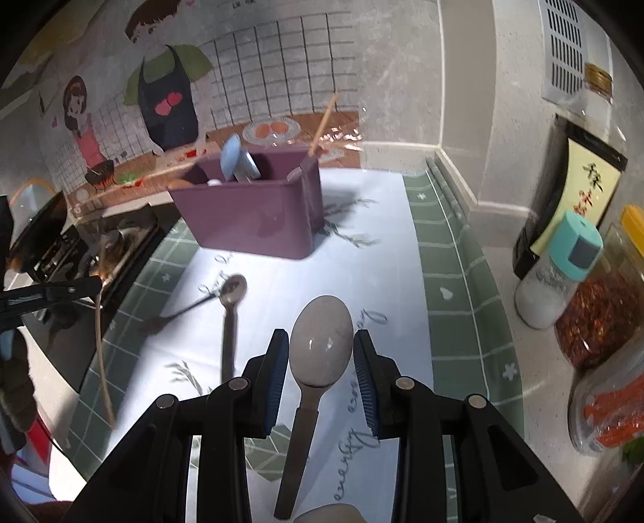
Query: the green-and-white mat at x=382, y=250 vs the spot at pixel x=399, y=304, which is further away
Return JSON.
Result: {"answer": "green-and-white mat at x=382, y=250"}
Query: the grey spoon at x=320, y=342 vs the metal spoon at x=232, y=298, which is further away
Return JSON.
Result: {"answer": "metal spoon"}
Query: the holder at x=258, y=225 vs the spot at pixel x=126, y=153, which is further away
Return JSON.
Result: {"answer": "spot at pixel x=126, y=153"}
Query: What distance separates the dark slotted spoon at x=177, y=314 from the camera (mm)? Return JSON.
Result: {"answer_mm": 252}
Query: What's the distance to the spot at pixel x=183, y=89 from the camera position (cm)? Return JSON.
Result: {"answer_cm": 33.8}
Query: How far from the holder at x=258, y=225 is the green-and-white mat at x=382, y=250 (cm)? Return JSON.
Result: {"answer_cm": 14.5}
